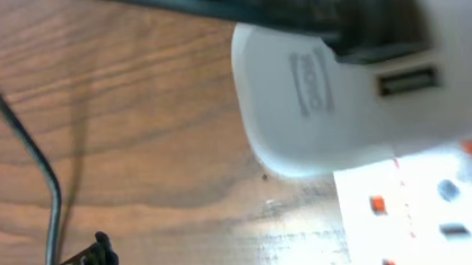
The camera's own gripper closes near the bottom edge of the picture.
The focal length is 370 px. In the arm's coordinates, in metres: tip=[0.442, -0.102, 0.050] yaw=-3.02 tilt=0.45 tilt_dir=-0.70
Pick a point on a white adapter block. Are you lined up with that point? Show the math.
White adapter block: at (326, 126)
Spot straight below the gripper: (337, 197)
Error right in the picture ≈ 0.009 m (measured in the arm's xy plane; from this camera angle, the point appears left of the landing spot)
Error up in the picture ≈ 0.035 m
Picture right, in the arm's axes = (cos(yaw), sin(yaw)) = (cos(-3.02), sin(-3.02)) = (-0.993, -0.121)
Picture up, in the arm's axes = (-sin(yaw), cos(yaw)) = (0.121, -0.993)
Move = error right × picture right + error up × picture up = 0.009 × (-0.993, -0.121) + 0.035 × (0.121, -0.993) = (-0.005, -0.036) m
Target = tip + move = (0.442, -0.102) + (-0.005, -0.036) = (0.437, -0.138) m
Length of the move = √((-0.005)² + (-0.036)²) = 0.036 m
Lined up (within 0.02 m)? 0.036 ≥ 0.02, so no
